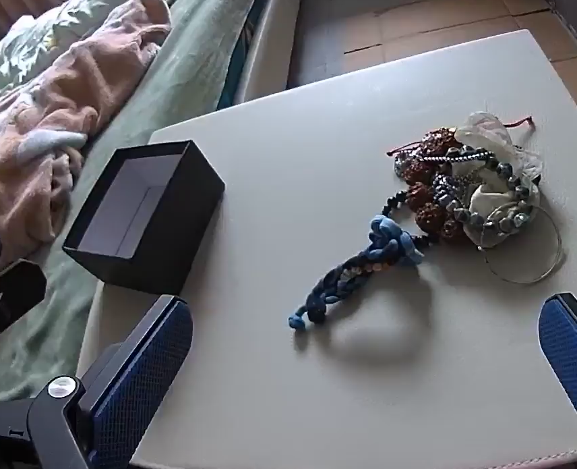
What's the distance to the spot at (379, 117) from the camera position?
13.3 inches
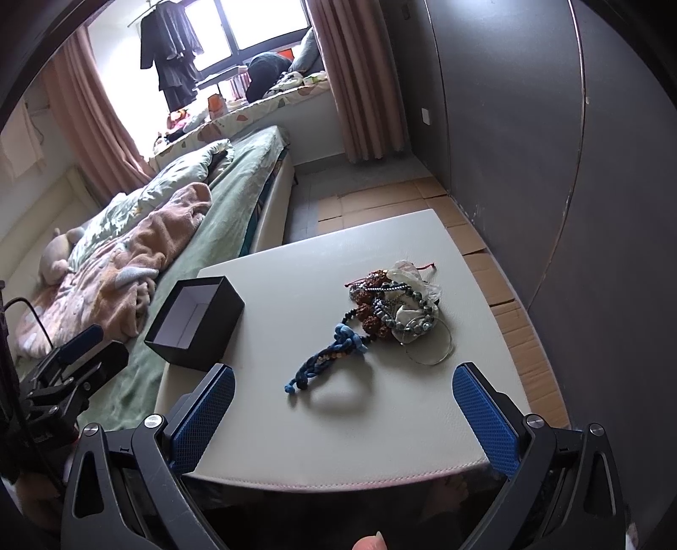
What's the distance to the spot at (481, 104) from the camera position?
22.7 inches
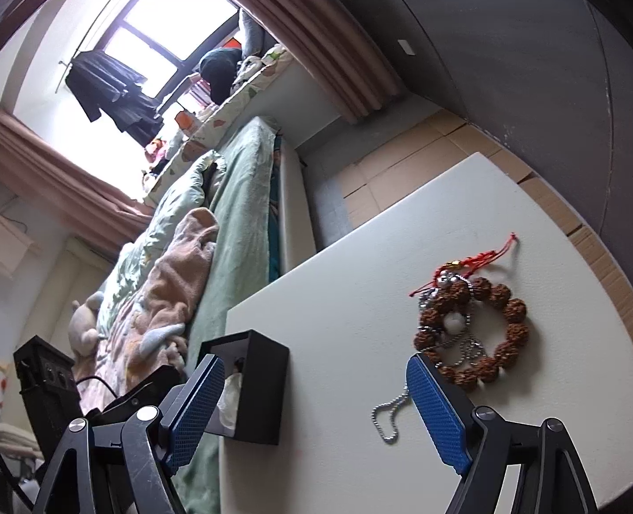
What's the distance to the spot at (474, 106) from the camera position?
31.1 inches
